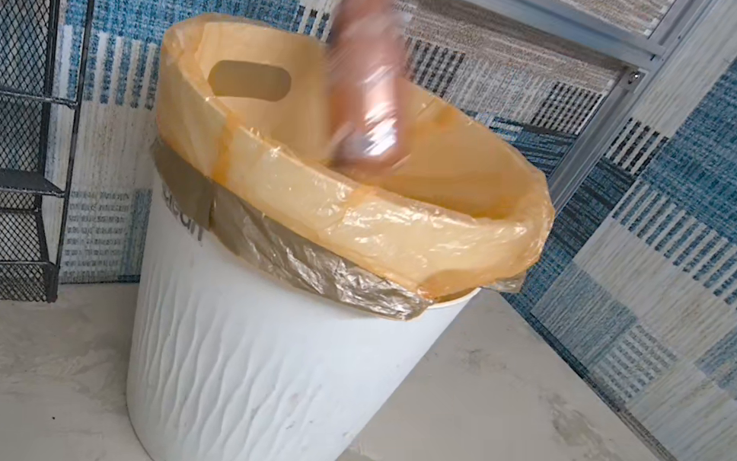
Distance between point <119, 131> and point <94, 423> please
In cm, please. Just about 26.7 cm.
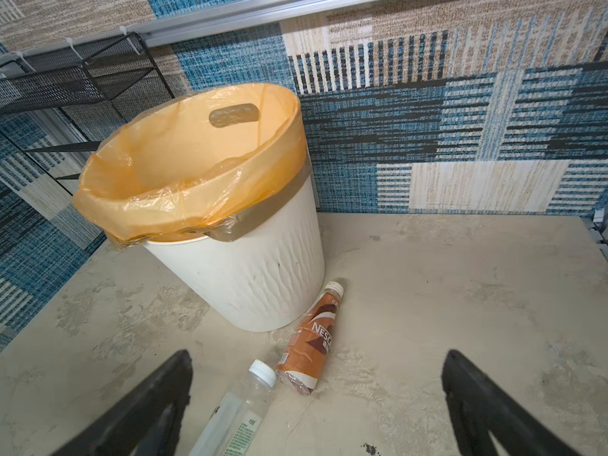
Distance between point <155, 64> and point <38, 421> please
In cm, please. Just about 58.6 cm.
